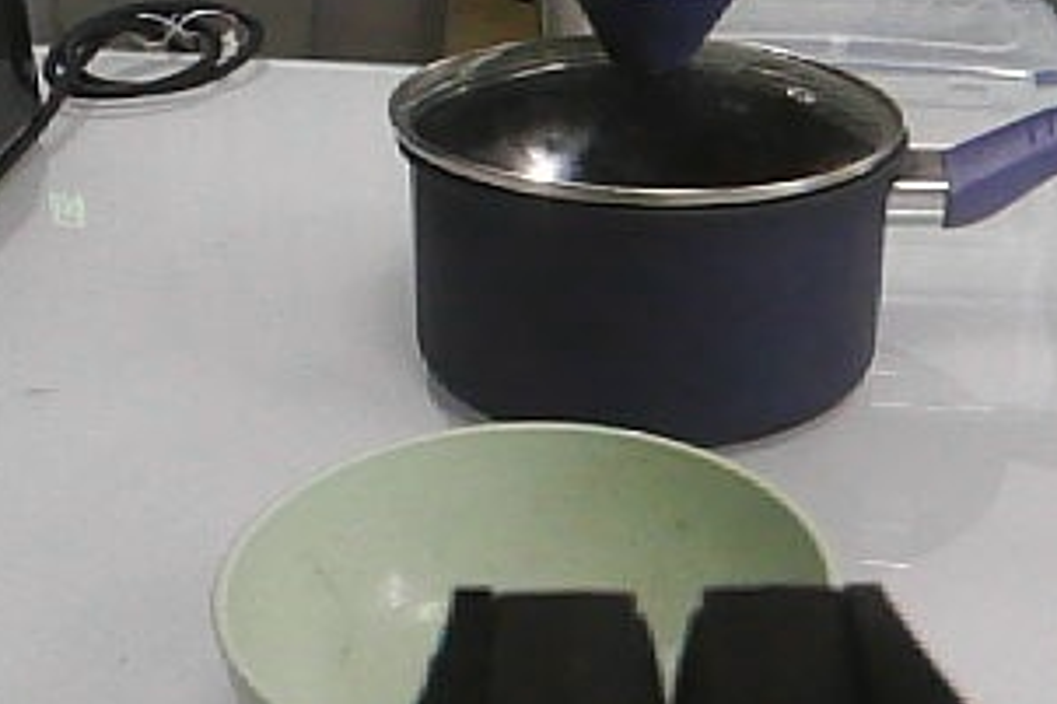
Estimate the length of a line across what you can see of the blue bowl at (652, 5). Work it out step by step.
True span ≈ 4.6 cm
Edge pixels: (582, 10), (726, 10)
Apparent span = 726 - 582 = 144 px
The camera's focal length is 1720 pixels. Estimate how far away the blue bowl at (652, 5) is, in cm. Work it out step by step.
Distance = focal length · true span / apparent span = 1720 · 4.6 / 144 = 54.9 cm
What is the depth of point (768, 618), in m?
0.112
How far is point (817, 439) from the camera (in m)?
0.562
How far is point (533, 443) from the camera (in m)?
0.445
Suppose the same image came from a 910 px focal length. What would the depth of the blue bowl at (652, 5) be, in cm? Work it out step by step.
Distance = focal length · true span / apparent span = 910 · 4.6 / 144 = 29.1 cm
